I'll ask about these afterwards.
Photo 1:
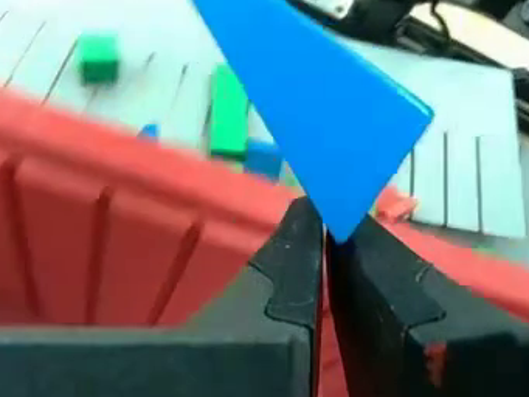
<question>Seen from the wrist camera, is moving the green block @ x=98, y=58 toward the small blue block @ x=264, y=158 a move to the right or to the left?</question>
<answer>right</answer>
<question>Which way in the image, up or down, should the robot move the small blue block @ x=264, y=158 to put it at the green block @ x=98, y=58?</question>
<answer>up</answer>
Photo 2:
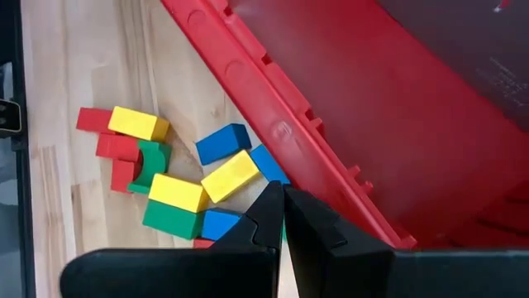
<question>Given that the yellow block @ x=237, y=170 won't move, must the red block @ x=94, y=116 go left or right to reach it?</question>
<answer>right</answer>
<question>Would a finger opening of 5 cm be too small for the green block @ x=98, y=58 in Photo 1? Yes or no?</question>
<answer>no</answer>
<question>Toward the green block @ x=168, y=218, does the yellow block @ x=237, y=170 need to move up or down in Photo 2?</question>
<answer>down</answer>
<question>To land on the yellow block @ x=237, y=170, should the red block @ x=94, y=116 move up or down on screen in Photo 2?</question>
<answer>down</answer>
